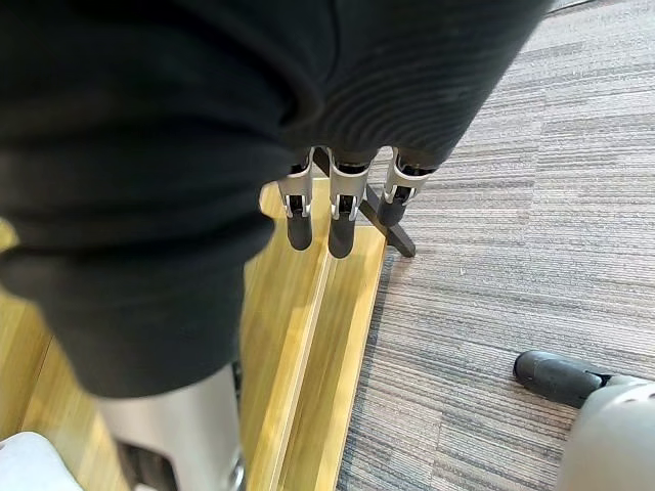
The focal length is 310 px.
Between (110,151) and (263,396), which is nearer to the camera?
(110,151)

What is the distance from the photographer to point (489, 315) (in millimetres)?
518

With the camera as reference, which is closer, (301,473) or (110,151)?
(110,151)

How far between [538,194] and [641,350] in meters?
0.269

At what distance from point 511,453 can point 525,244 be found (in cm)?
32.7

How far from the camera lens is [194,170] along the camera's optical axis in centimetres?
4.4

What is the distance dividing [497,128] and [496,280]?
296 millimetres

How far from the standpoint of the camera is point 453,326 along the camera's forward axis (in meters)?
0.540

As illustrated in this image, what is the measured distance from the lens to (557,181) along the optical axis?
1.690 ft

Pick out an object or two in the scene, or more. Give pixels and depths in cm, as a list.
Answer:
- carpet [490,256]: 53.9 cm

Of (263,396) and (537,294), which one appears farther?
(537,294)

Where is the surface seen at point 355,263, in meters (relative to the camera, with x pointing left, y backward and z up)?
(-0.065, -0.545, -0.012)

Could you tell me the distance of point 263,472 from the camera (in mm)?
351

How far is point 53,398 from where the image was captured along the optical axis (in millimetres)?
332

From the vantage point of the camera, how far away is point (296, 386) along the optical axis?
1.213ft

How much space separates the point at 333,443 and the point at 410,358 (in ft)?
0.648

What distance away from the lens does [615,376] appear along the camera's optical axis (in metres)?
0.408

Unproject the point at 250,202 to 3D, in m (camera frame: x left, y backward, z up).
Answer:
(0.012, -0.055, 0.010)
